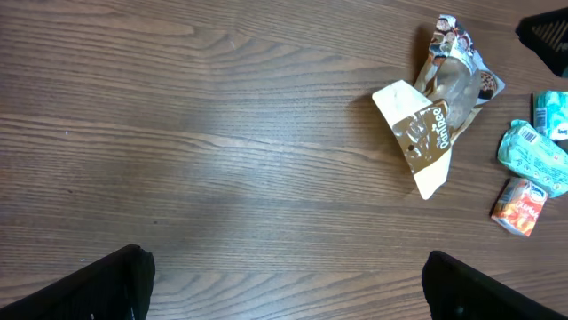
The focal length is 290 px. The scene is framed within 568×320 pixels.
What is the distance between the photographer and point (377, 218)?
0.389 m

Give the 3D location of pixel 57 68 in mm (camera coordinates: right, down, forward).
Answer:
(-237, -95, 297)

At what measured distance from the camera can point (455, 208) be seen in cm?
42.1

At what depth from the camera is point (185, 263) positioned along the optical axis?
0.327 m

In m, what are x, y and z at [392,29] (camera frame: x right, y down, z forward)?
(0.149, -0.181, 0.397)

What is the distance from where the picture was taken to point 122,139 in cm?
31.2

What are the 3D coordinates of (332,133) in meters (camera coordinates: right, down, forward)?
(0.061, -0.035, 0.373)

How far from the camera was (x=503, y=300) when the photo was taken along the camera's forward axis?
0.063 metres

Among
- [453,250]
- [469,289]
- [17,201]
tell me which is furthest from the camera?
[453,250]

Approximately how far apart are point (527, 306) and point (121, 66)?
366 millimetres

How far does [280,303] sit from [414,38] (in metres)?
0.401

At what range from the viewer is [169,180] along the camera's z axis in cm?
32.3

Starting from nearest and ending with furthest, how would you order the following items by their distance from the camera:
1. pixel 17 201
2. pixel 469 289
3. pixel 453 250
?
pixel 469 289 < pixel 17 201 < pixel 453 250

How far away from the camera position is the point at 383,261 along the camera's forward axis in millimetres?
390

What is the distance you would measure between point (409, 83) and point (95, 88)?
0.391 m

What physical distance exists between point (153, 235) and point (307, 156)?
0.201m

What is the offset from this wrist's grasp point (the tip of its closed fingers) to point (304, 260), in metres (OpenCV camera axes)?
(0.025, 0.091, 0.267)

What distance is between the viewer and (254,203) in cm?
34.7

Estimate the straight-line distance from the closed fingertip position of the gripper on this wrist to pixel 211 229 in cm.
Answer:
25.8

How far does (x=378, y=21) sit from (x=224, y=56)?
0.712 feet

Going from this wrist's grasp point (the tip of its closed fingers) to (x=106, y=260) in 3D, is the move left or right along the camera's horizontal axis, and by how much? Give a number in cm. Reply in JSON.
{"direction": "left", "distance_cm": 4.8}

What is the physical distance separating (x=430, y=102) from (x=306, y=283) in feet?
0.895

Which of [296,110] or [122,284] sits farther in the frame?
[296,110]

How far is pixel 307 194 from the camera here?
1.194 feet

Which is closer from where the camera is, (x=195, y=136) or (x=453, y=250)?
(x=195, y=136)

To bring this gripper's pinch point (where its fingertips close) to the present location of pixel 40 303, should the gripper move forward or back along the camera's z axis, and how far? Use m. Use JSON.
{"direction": "back", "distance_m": 0.037}
